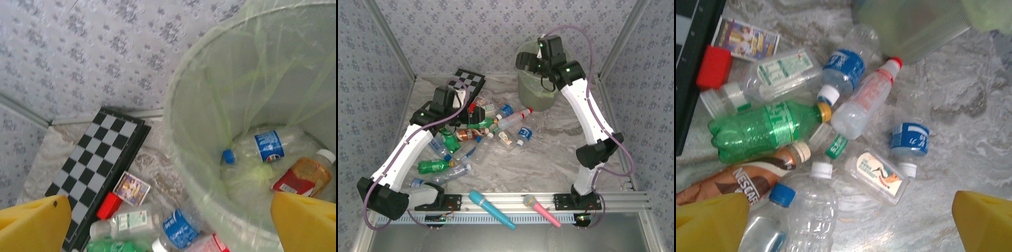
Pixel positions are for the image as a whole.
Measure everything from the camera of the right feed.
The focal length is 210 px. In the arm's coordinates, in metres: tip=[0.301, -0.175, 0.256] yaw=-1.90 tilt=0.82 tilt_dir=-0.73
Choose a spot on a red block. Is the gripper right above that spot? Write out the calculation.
Red block: pixel (713, 65)
Where the gripper would land: (790, 193)
Offset right in the picture ≈ -0.117 m
Offset up in the picture ≈ 0.166 m
Picture right, in the arm's axes = (cos(yaw), sin(yaw)) = (cos(-1.90), sin(-1.90)) = (-0.323, -0.946)
Picture up, in the arm's axes = (-sin(yaw), cos(yaw)) = (0.946, -0.323)
Move = offset right × picture right + offset up × picture up = -0.117 × (-0.323, -0.946) + 0.166 × (0.946, -0.323) = (0.195, 0.057) m
Goal = tip + move = (0.301, -0.175) + (0.195, 0.057) = (0.496, -0.118) m
Distance to move = √(0.195² + 0.057²) = 0.203 m
Lined up (within 0.02 m)? 0.203 ≥ 0.02, so no
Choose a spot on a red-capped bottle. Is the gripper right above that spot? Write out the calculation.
Red-capped bottle: pixel (865, 100)
Where the gripper would land: (790, 193)
Offset right in the picture ≈ 0.101 m
Offset up in the picture ≈ 0.141 m
Picture right, in the arm's axes = (cos(yaw), sin(yaw)) = (cos(-1.90), sin(-1.90)) = (-0.323, -0.946)
Picture up, in the arm's axes = (-sin(yaw), cos(yaw)) = (0.946, -0.323)
Move = offset right × picture right + offset up × picture up = 0.101 × (-0.323, -0.946) + 0.141 × (0.946, -0.323) = (0.101, -0.141) m
Goal = tip + move = (0.301, -0.175) + (0.101, -0.141) = (0.402, -0.316) m
Distance to move = √(0.101² + (-0.141)²) = 0.173 m
Lined up (within 0.02 m)? 0.173 ≥ 0.02, so no
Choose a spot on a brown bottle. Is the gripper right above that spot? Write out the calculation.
Brown bottle: pixel (744, 181)
Where the gripper would land: (790, 193)
Offset right in the picture ≈ -0.058 m
Offset up in the picture ≈ 0.014 m
Picture right, in the arm's axes = (cos(yaw), sin(yaw)) = (cos(-1.90), sin(-1.90)) = (-0.323, -0.946)
Picture up, in the arm's axes = (-sin(yaw), cos(yaw)) = (0.946, -0.323)
Move = offset right × picture right + offset up × picture up = -0.058 × (-0.323, -0.946) + 0.014 × (0.946, -0.323) = (0.032, 0.050) m
Goal = tip + move = (0.301, -0.175) + (0.032, 0.050) = (0.333, -0.125) m
Distance to move = √(0.032² + 0.050²) = 0.059 m
Lined up (within 0.02 m)? 0.059 ≥ 0.02, so no
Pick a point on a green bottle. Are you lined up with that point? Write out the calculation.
Green bottle: pixel (760, 128)
Where the gripper would land: (790, 193)
Offset right in the picture ≈ -0.047 m
Offset up in the picture ≈ 0.078 m
Picture right, in the arm's axes = (cos(yaw), sin(yaw)) = (cos(-1.90), sin(-1.90)) = (-0.323, -0.946)
Picture up, in the arm's axes = (-sin(yaw), cos(yaw)) = (0.946, -0.323)
Move = offset right × picture right + offset up × picture up = -0.047 × (-0.323, -0.946) + 0.078 × (0.946, -0.323) = (0.089, 0.019) m
Goal = tip + move = (0.301, -0.175) + (0.089, 0.019) = (0.390, -0.156) m
Distance to move = √(0.089² + 0.019²) = 0.091 m
Lined up (within 0.02 m)? 0.091 ≥ 0.02, so no
